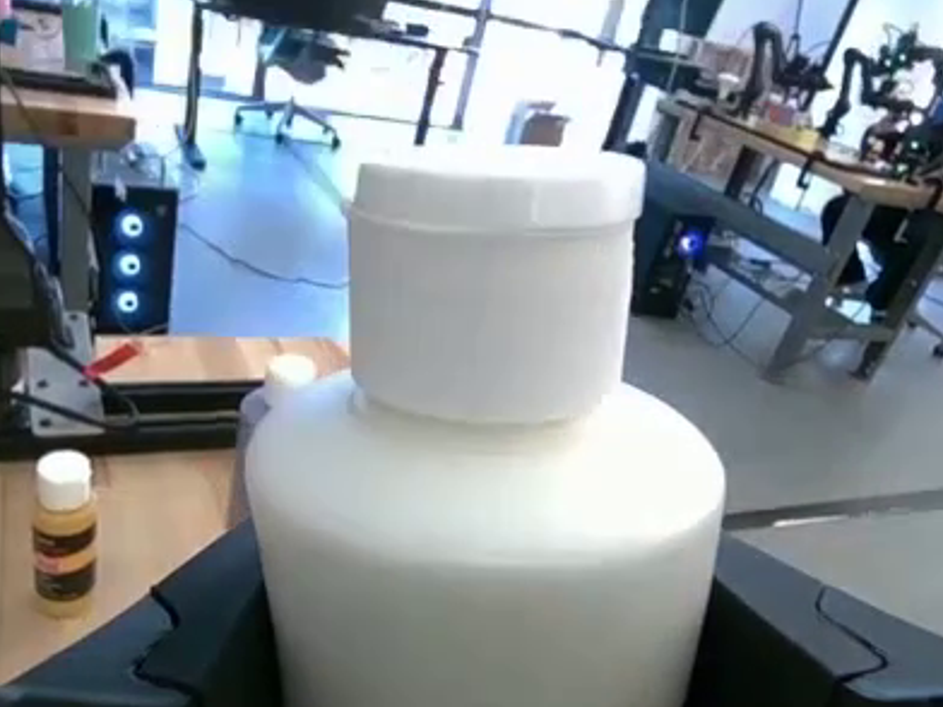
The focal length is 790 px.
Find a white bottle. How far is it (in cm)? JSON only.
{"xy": [479, 453], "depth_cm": 6.6}
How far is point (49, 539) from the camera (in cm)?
42.7
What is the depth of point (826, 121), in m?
3.375
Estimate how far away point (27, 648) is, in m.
0.431
